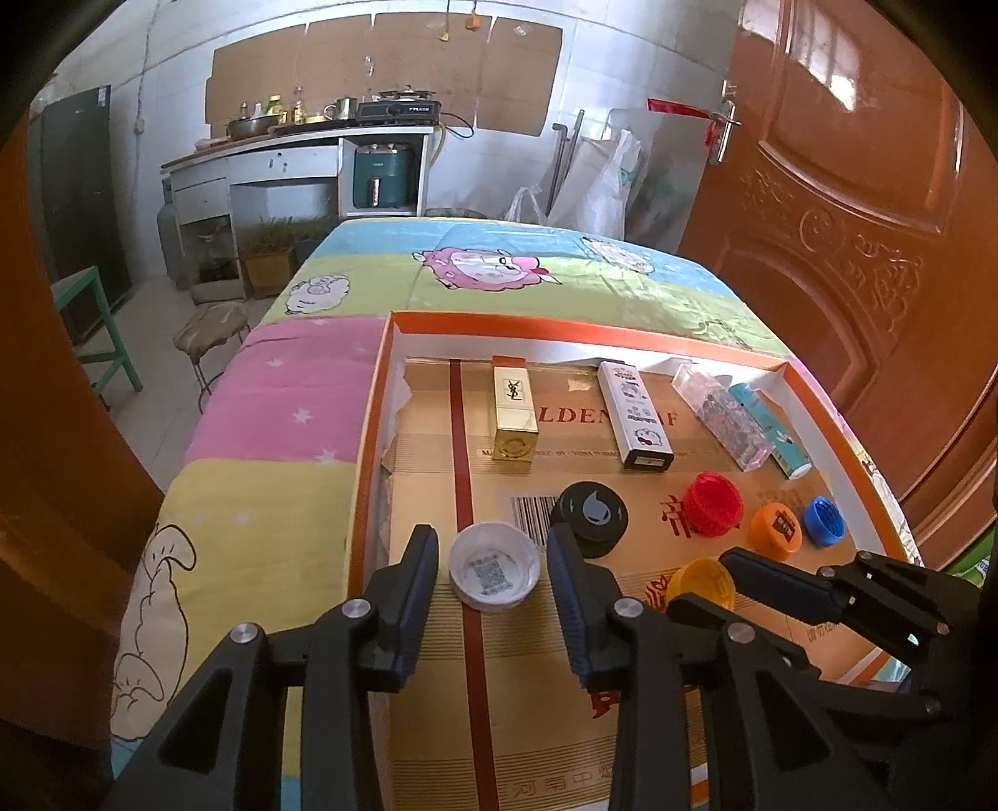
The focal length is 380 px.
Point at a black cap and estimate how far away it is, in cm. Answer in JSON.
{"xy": [591, 508], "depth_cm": 14.2}
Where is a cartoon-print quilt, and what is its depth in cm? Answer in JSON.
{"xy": [247, 541], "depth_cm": 12.6}
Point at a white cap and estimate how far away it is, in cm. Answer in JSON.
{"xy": [493, 561], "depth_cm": 12.6}
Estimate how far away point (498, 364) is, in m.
0.195
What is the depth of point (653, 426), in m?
0.183
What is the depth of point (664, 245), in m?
1.233
